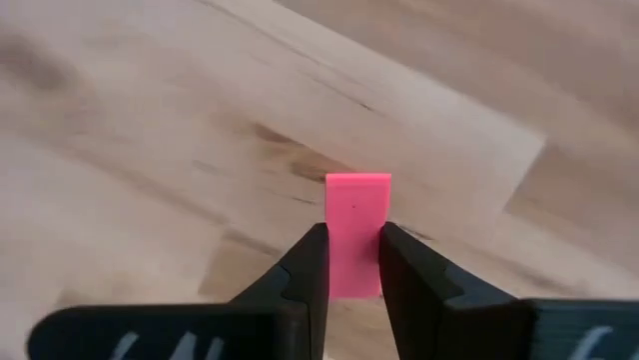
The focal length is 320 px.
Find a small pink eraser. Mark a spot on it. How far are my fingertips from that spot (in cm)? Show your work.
Where the fingertips would meet: pixel (357, 234), depth ≈ 10.9 cm
Small pink eraser: pixel (357, 191), depth ≈ 9.8 cm
Ahead = object depth - fingertip depth = 9.8 - 10.9 = -1.1 cm
Right of the fingertips ≈ -0.1 cm
Down from the fingertips ≈ -1.5 cm
Total distance = sqrt(ahead^2 + right^2 + down^2) = sqrt((-1.1)^2 + (-0.1)^2 + (-1.5)^2) = 1.9 cm
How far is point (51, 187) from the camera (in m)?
0.15
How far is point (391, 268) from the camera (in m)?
0.09
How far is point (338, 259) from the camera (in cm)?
10.2
